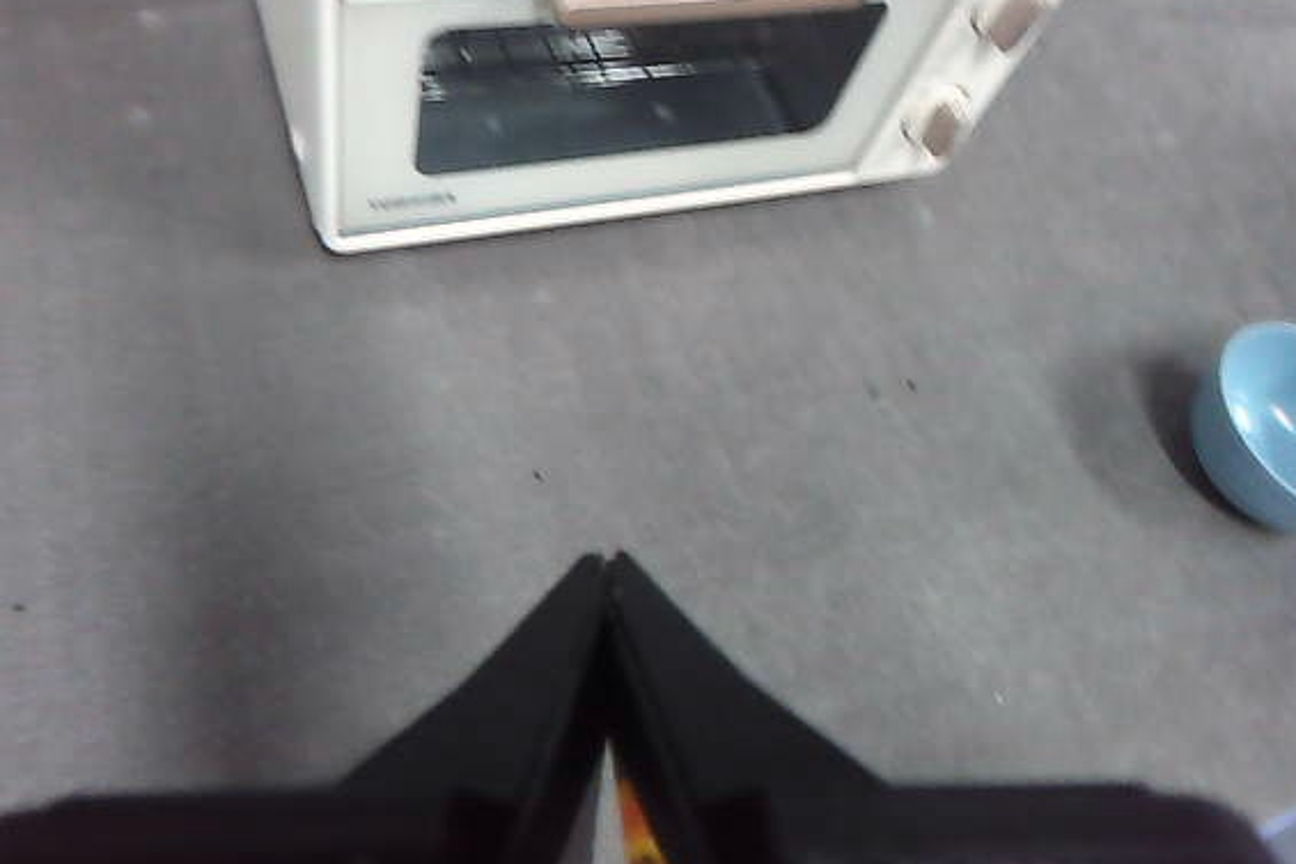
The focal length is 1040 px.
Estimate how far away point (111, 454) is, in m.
0.452
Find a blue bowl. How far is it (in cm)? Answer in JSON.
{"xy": [1271, 422], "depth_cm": 57.9}
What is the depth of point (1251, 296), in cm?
65.6
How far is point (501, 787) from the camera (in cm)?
7.8
